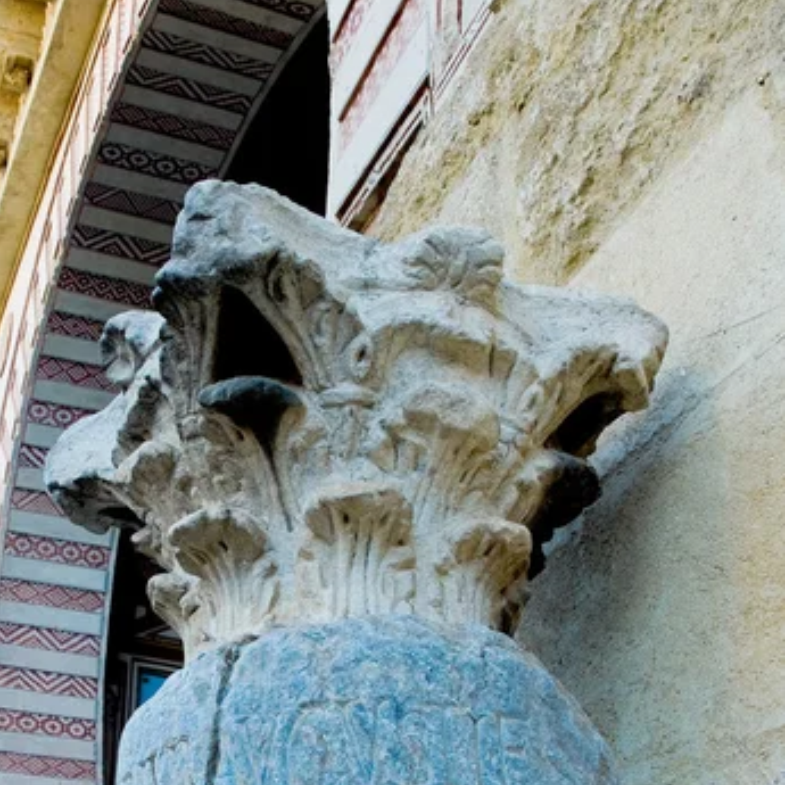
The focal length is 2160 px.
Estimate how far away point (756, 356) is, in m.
2.36
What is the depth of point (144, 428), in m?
2.60
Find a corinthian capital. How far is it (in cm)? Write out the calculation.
Pixel: (346, 419)
Edge pixels: (51, 456), (651, 383)
Span in the image = sqrt((651 - 51)^2 + (456 - 383)^2) = 604 px
Actual span: about 68.6 cm
Depth = focal length * actual span / span in the image = 2160 * 68.6 / 604 = 245.3 cm
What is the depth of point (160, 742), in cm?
238.2
